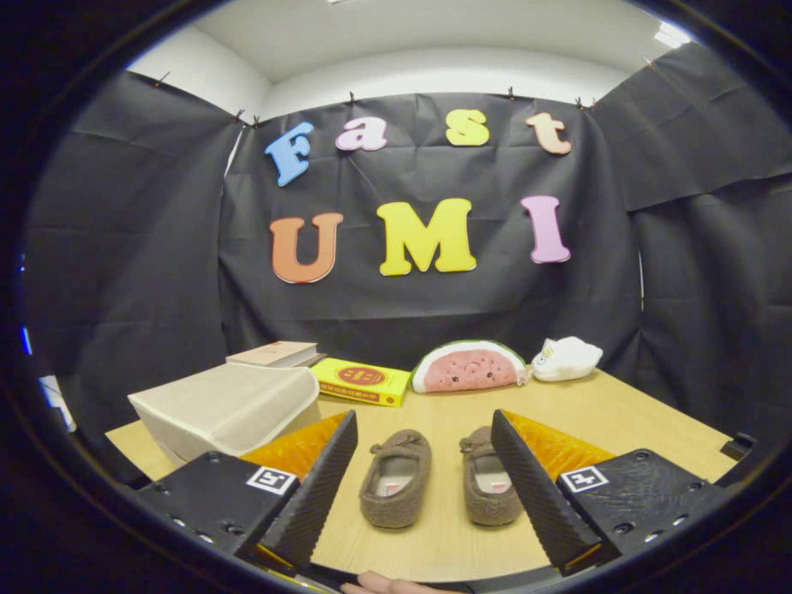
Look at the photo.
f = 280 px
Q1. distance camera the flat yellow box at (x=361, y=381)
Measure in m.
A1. 0.640 meters

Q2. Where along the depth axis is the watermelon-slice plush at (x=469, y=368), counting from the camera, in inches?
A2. 26.2 inches

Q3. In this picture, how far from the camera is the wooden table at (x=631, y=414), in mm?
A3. 414 millimeters

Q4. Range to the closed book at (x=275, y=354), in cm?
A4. 66.7 centimeters

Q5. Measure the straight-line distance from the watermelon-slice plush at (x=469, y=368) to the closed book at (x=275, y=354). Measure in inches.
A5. 21.0 inches

